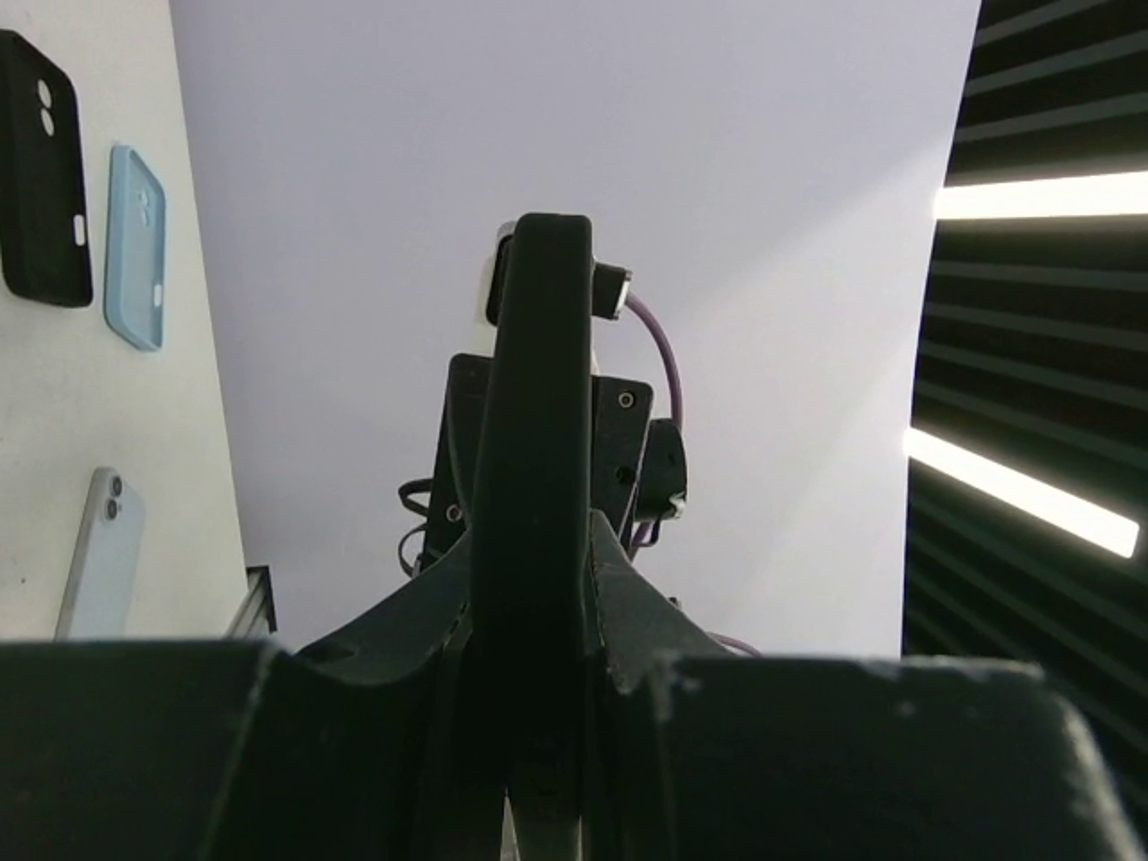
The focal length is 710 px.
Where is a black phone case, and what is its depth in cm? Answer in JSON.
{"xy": [42, 165], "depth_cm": 42.6}
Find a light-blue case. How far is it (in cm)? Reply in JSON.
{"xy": [137, 205], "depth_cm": 56.0}
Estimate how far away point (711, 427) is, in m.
0.96
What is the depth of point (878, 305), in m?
0.97
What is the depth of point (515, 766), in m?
0.09
